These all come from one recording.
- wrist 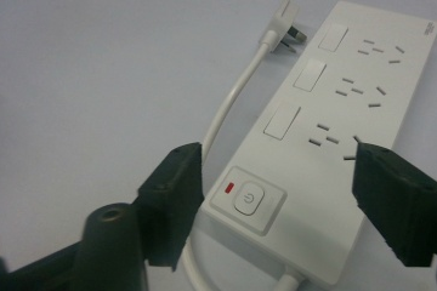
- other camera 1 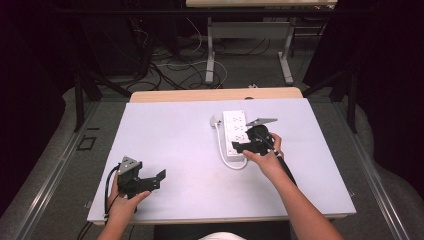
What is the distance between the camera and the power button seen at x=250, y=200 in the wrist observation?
151 mm.
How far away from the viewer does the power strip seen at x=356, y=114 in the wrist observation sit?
173 mm.
